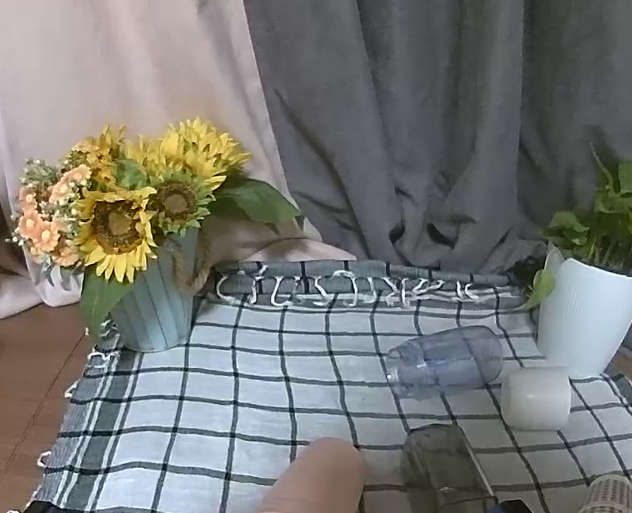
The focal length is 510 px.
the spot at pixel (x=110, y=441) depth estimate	45.3 cm
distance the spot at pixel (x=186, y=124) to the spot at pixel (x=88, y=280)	23.6 cm
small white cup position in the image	(x=536, y=397)
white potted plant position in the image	(x=593, y=313)
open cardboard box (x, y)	No open cardboard box visible
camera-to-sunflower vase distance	57.2 cm
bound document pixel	Bound document not found
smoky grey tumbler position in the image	(x=442, y=484)
